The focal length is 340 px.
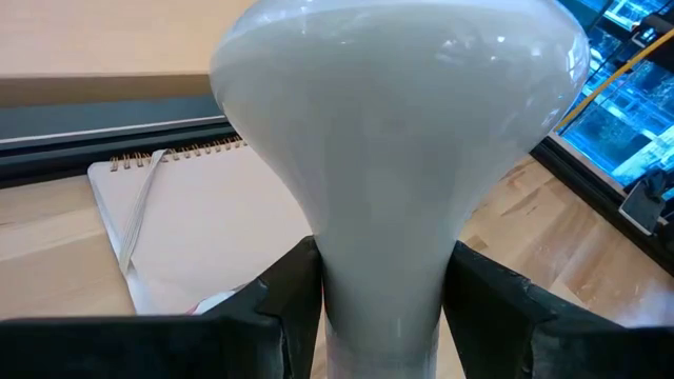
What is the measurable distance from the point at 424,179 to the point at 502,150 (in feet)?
0.056

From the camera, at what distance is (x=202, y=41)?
1.203 ft

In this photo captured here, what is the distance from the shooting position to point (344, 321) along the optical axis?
0.092m

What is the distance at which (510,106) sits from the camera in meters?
0.063

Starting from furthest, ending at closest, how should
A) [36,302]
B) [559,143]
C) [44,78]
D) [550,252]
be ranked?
[559,143], [550,252], [44,78], [36,302]

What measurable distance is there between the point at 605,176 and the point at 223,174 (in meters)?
0.627

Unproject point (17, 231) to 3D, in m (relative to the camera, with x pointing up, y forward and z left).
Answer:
(-0.022, 0.196, 0.187)

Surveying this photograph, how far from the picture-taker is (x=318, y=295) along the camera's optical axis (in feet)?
0.302

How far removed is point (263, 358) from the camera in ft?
0.177

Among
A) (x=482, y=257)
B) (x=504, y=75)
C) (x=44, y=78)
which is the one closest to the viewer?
(x=504, y=75)

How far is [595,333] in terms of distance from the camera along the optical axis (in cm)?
4.5

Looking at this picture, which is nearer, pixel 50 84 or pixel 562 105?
pixel 562 105

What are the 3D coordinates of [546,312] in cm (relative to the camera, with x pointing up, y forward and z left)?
(-2.1, 6.1, -3.7)

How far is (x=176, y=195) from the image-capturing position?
9.38 inches

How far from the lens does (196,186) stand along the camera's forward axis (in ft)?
0.816

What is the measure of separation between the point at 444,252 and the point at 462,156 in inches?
1.08

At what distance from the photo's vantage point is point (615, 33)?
7.894 feet

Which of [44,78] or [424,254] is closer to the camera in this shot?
[424,254]

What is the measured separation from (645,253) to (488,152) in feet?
1.913

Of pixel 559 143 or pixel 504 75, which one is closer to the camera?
pixel 504 75

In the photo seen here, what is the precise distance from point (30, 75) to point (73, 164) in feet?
0.275

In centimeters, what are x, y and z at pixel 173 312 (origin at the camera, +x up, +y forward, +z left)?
(-6.6, 18.7, 9.2)

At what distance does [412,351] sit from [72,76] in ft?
1.028
